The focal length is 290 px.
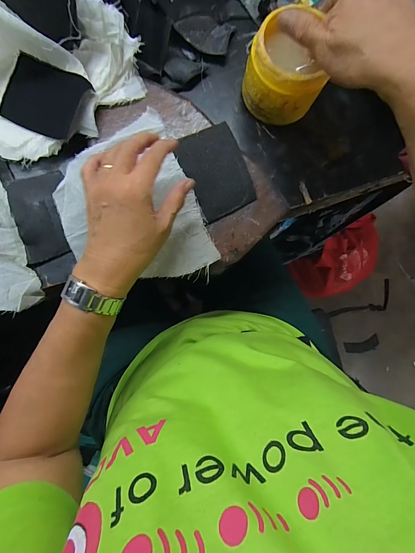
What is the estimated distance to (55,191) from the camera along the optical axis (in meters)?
0.344

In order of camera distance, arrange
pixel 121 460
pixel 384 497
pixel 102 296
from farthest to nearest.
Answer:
pixel 102 296
pixel 121 460
pixel 384 497

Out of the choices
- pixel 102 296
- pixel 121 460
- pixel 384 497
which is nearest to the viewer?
pixel 384 497

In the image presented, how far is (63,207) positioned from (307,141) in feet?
1.064

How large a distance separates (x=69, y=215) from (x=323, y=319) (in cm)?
50.8

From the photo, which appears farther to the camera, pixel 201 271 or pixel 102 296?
pixel 201 271

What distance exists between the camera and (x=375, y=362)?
1.130 m

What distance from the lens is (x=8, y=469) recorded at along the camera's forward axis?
26.4 cm

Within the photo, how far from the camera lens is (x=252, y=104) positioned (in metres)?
0.366

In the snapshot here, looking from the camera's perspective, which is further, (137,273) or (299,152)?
(299,152)

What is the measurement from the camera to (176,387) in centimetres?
29.6

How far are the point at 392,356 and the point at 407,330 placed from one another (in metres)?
0.112

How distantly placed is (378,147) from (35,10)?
1.436 feet

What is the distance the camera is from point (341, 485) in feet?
0.565

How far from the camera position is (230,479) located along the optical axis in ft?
0.643

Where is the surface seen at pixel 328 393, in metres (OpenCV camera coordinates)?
(0.097, 0.094, 0.238)

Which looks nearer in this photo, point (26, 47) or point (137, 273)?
point (137, 273)

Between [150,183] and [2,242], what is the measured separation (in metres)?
0.215

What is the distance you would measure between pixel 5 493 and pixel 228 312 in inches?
12.66

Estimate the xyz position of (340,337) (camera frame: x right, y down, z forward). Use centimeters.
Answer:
(52.2, 23.9, 116.3)

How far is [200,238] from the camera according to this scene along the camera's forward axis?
34.3cm

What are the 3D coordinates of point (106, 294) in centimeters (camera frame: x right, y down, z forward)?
(-9.1, 1.6, 26.2)

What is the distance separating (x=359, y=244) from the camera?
0.923m
